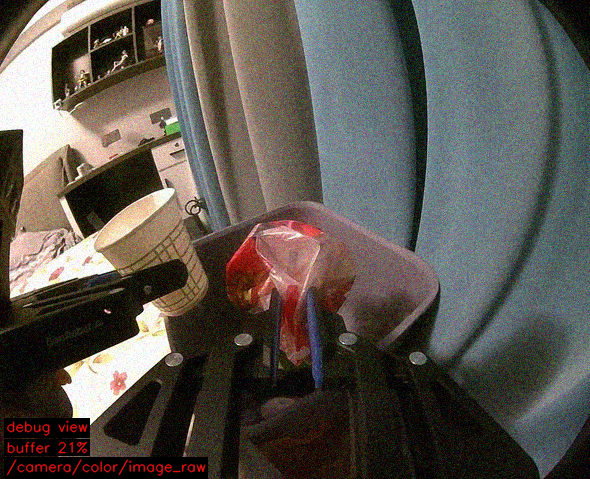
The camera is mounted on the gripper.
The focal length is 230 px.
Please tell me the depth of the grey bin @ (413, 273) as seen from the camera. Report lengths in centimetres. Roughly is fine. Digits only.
20
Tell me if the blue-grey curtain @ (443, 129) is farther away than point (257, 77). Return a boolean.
False
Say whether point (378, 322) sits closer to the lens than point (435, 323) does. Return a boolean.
False
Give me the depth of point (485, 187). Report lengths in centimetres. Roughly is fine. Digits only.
11
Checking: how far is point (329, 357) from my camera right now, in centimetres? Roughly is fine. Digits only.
7
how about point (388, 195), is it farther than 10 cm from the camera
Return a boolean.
True
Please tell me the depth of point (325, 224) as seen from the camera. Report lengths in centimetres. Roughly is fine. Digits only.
31
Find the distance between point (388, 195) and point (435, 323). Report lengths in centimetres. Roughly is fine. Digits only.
14
